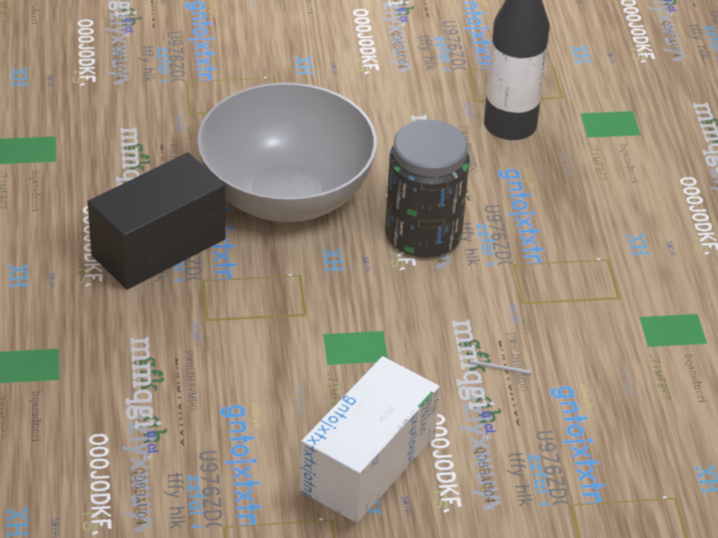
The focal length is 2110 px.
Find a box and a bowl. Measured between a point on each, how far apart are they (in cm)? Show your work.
Box: at (369, 438), depth ≈ 191.1 cm
Bowl: at (287, 150), depth ≈ 228.8 cm
Gap in the image plane ≈ 29.6 cm
Depth gap = 228.8 - 191.1 = 37.7 cm
Straight-line distance = √(gap in the image plane² + depth gap²) = √(29.6² + 37.7²) = 47.9 cm
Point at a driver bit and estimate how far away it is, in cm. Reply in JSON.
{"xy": [500, 367], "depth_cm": 207.6}
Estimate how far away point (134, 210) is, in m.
2.11
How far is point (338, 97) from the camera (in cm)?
225.9
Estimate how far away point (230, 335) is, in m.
2.10
